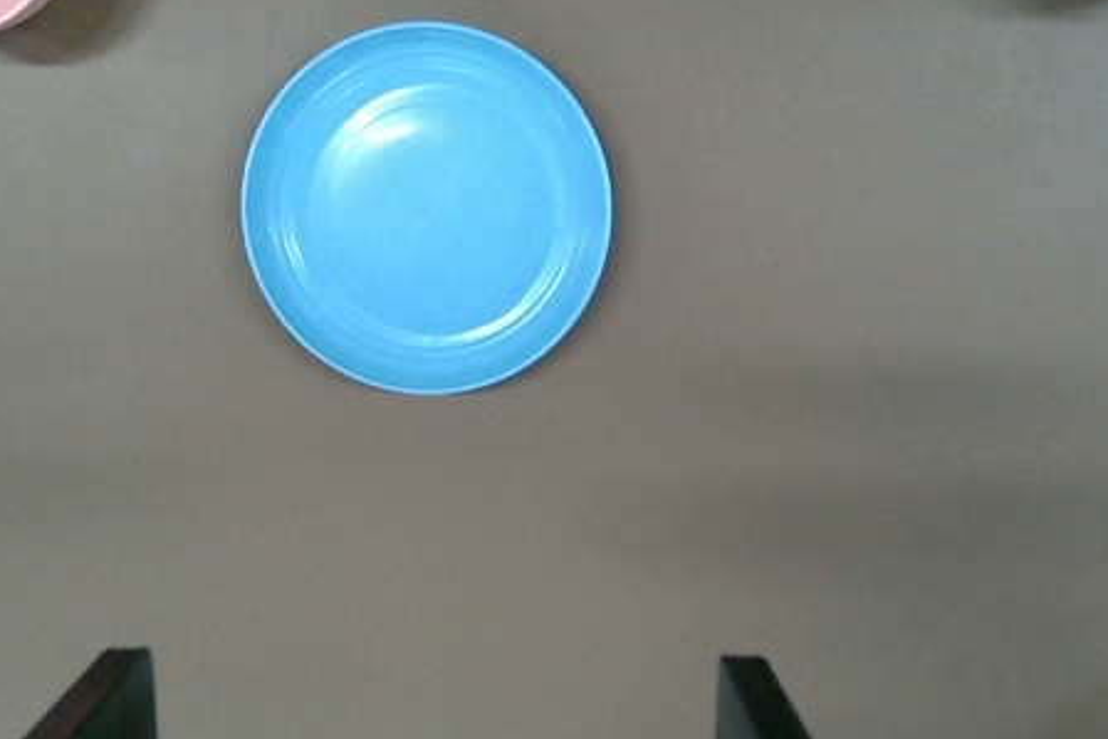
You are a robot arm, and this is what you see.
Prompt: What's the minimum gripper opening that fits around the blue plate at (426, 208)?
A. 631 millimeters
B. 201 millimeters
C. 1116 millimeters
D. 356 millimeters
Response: B

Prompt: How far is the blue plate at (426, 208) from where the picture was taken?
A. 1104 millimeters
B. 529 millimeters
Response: B

